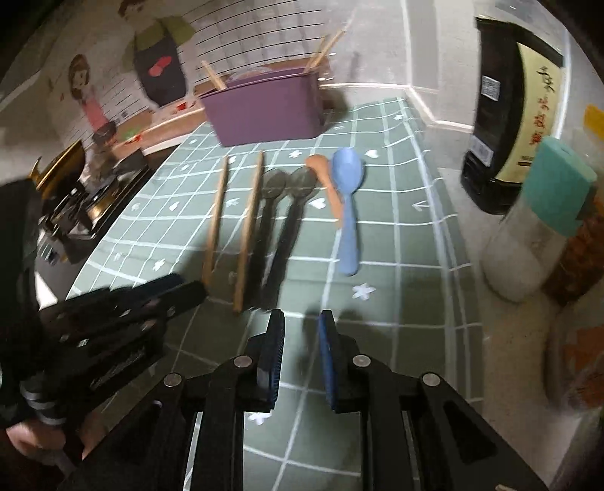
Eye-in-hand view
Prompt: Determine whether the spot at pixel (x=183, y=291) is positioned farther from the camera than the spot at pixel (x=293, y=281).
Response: No

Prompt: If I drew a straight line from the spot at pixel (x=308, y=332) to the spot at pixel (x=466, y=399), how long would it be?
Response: Roughly 110 mm in a straight line.

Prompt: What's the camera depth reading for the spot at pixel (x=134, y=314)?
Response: The camera is 99 mm from the spot at pixel (x=134, y=314).

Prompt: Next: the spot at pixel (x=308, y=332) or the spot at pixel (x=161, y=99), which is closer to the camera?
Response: Closer: the spot at pixel (x=308, y=332)

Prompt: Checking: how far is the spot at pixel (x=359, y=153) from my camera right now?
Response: It's about 265 mm away.

